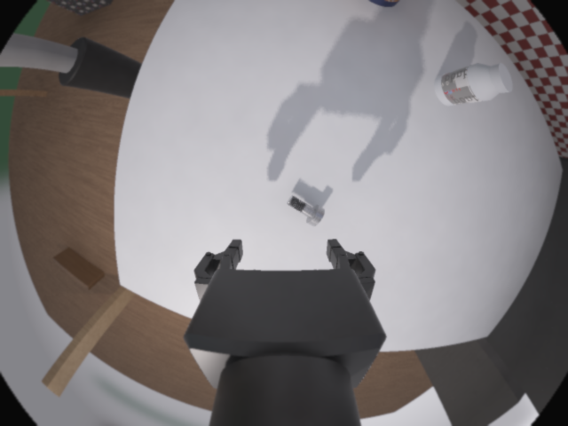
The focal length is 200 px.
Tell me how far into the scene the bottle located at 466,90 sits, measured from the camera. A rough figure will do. 12 centimetres
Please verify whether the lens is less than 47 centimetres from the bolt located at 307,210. yes
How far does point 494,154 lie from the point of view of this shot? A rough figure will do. 19 centimetres
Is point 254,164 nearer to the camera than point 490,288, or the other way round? point 254,164
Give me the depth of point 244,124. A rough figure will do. 19 centimetres
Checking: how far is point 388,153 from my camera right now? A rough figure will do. 20 centimetres
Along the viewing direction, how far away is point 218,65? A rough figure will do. 17 centimetres
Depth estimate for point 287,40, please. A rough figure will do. 16 centimetres
